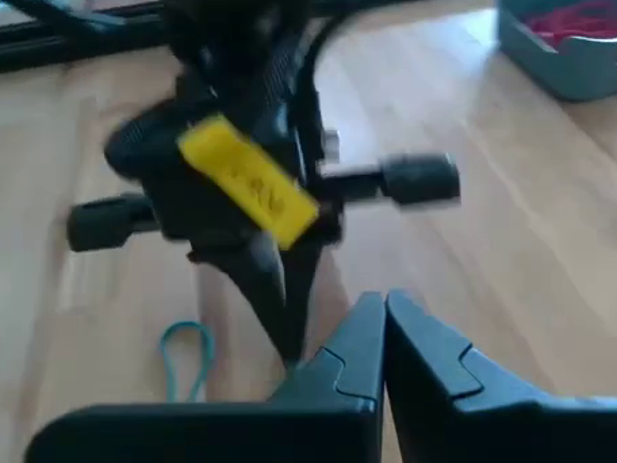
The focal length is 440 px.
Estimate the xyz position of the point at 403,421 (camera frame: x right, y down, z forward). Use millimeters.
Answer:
(18, 35, 79)

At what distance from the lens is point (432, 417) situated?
6.3 cm

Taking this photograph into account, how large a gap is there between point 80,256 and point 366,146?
0.221 m

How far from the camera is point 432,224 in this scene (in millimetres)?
292

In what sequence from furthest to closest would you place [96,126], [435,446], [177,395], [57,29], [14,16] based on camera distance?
[14,16]
[57,29]
[96,126]
[177,395]
[435,446]

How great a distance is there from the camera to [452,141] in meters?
0.345

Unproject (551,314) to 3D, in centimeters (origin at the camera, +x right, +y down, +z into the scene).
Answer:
(13.8, 4.7, 23.8)

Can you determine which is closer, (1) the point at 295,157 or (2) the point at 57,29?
(1) the point at 295,157

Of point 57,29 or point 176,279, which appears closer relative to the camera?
point 176,279

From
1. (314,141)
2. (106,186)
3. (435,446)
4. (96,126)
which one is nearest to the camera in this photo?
(435,446)

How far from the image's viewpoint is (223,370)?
0.795 feet

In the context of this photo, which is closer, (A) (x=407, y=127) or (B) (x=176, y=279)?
(B) (x=176, y=279)

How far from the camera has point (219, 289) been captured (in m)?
0.278

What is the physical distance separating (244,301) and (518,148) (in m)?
0.237

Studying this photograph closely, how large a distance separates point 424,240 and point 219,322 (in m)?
0.138

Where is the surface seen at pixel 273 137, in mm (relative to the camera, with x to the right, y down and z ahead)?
(-10, -29, 136)

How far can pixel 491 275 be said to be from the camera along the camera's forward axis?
0.260 m

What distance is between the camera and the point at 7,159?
1.289 feet

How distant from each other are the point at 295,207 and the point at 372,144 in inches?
9.13

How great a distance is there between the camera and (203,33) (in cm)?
17.7

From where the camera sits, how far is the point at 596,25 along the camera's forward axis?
37.2 cm

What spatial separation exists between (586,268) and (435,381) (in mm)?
245

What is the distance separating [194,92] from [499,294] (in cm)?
19.7
